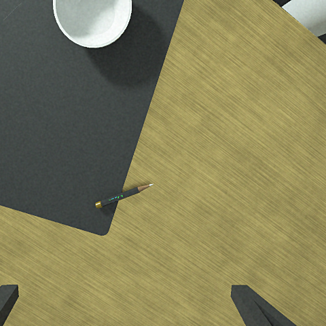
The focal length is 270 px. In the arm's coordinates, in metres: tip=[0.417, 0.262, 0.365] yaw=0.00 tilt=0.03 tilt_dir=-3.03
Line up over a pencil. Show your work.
Pencil: at (121, 196)
Going straight down, the gripper lands at: (131, 149)
Error right in the picture ≈ -0.015 m
Error up in the picture ≈ -0.070 m
Picture right, in the arm's axes = (cos(yaw), sin(yaw)) = (cos(0.00), sin(0.00)) = (1.000, 0.000)
Picture up, in the arm's axes = (-sin(yaw), cos(yaw)) = (0.000, 1.000)
Move = error right × picture right + error up × picture up = -0.015 × (1.000, 0.000) + (-0.070) × (0.000, 1.000) = (-0.015, -0.070) m
Target = tip + move = (0.417, 0.262) + (-0.015, -0.070) = (0.402, 0.192) m
Length of the move = √((-0.015)² + (-0.070)²) = 0.072 m
Lined up to begin with (within 0.02 m)? 0.072 ≥ 0.02, so no
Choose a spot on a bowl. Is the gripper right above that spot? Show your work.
Bowl: at (92, 20)
Going straight down, the gripper lands at: (131, 149)
Error right in the picture ≈ -0.053 m
Error up in the picture ≈ 0.174 m
Picture right, in the arm's axes = (cos(yaw), sin(yaw)) = (cos(0.00), sin(0.00)) = (1.000, 0.000)
Picture up, in the arm's axes = (-sin(yaw), cos(yaw)) = (0.000, 1.000)
Move = error right × picture right + error up × picture up = -0.053 × (1.000, 0.000) + 0.174 × (0.000, 1.000) = (-0.053, 0.174) m
Target = tip + move = (0.417, 0.262) + (-0.053, 0.174) = (0.364, 0.436) m
Length of the move = √((-0.053)² + 0.174²) = 0.182 m
Lined up (within 0.02 m)? 0.182 ≥ 0.02, so no
